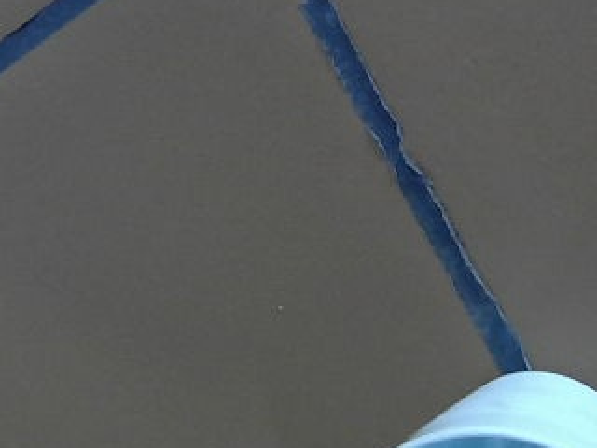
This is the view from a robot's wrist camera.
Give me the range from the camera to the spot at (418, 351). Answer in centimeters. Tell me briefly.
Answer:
Along the camera's viewing axis, the spot at (418, 351) is 26.5 centimeters out.
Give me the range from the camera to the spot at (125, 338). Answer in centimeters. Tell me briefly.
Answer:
Along the camera's viewing axis, the spot at (125, 338) is 30.4 centimeters out.
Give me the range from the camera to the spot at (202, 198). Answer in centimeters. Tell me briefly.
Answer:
Along the camera's viewing axis, the spot at (202, 198) is 28.8 centimeters out.
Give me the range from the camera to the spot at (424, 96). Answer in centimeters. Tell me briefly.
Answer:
Along the camera's viewing axis, the spot at (424, 96) is 25.7 centimeters out.
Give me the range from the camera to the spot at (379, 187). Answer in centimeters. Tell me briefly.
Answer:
Along the camera's viewing axis, the spot at (379, 187) is 26.5 centimeters out.
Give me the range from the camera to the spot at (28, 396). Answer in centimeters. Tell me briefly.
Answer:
Along the camera's viewing axis, the spot at (28, 396) is 32.1 centimeters out.
